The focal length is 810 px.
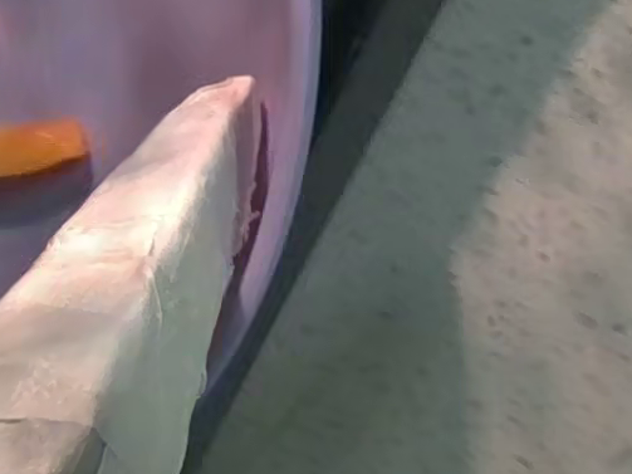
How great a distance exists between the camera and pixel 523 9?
17.1cm

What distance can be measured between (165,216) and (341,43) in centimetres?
5.0

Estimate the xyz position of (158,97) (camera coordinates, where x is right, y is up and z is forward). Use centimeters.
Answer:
(-2.6, 2.3, 14.0)

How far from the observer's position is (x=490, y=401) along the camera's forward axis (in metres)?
0.212

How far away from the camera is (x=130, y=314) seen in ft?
0.281

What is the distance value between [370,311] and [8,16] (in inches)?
4.49

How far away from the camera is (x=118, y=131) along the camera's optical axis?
146 mm

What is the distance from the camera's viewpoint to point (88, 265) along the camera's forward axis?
0.091 metres

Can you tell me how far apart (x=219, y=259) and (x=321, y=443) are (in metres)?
0.151

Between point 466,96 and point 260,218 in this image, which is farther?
point 466,96

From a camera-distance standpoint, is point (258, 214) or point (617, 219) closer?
point (258, 214)

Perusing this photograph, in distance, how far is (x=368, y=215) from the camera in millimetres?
209

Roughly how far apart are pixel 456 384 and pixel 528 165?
0.065 metres

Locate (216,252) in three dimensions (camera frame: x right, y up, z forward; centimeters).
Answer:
(-1.2, -0.2, 10.6)

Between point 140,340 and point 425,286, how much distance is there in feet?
0.434

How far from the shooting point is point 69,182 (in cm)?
15.6

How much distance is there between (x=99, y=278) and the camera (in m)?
0.089

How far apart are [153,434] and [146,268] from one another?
0.017 m

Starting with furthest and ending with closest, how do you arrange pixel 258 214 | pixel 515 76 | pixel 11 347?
pixel 515 76, pixel 258 214, pixel 11 347

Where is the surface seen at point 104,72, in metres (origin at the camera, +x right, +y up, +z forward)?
(-0.035, 0.028, 0.145)

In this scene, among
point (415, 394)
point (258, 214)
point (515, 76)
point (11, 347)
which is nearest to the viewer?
point (11, 347)

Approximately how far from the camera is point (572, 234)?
7.26 inches

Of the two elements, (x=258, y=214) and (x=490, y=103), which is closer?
(x=258, y=214)
